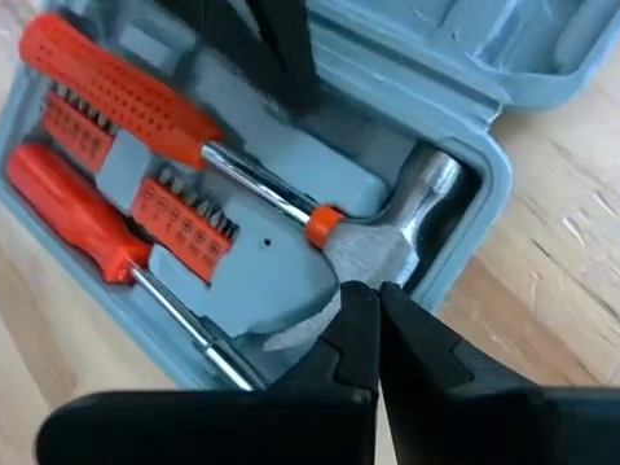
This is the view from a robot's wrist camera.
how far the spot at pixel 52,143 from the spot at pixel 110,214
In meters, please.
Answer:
0.047 metres
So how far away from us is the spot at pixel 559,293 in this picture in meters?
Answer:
0.116 metres
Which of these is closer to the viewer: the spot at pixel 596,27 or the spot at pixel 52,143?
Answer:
The spot at pixel 596,27
